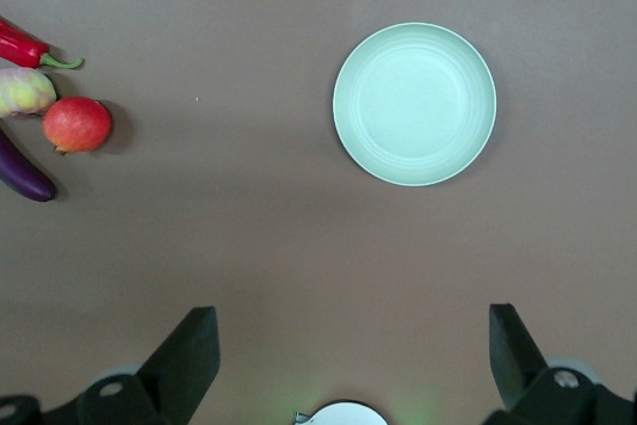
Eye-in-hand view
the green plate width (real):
8.9 inches.
